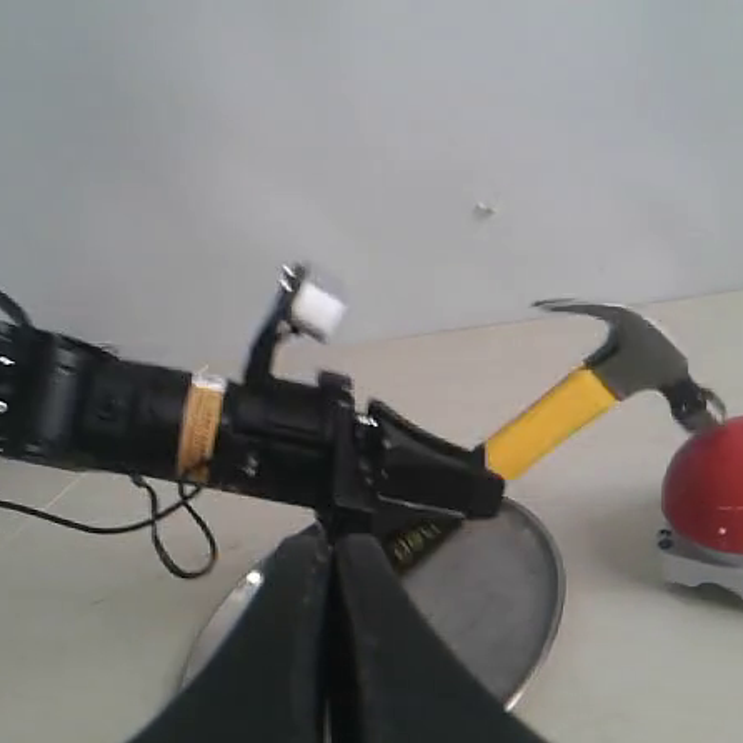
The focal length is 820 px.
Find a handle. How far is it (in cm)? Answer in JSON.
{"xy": [582, 398], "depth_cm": 43.2}
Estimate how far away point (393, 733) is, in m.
0.070
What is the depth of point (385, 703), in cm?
7.5
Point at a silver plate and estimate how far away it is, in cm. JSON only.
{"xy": [488, 590], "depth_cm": 51.8}
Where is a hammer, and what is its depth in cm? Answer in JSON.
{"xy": [637, 359], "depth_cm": 42.0}
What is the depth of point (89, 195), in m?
1.084
